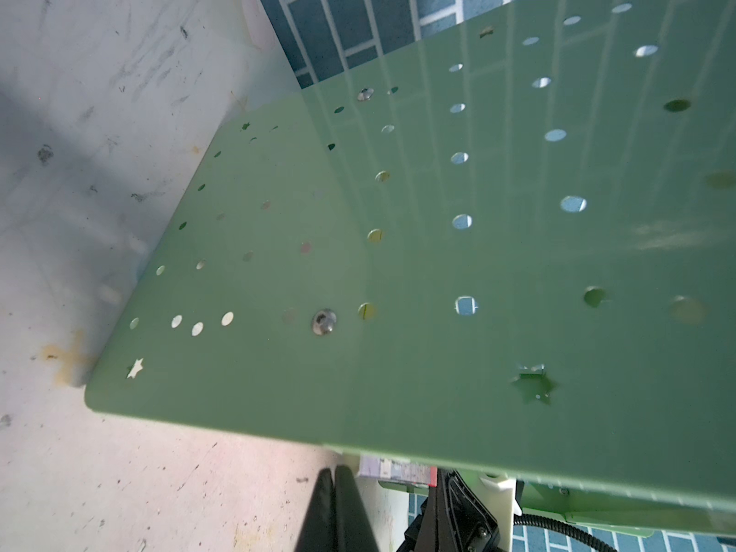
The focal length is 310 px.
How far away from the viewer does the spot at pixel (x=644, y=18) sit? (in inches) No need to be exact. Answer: about 5 in
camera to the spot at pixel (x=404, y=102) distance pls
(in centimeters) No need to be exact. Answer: about 16 cm
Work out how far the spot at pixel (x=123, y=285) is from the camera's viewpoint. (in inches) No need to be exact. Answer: about 6 in
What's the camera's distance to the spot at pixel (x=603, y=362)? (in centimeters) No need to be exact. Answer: about 8 cm
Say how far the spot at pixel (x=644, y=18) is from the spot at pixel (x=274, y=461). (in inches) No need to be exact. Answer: about 13 in
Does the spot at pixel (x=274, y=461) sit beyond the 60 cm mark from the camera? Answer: no
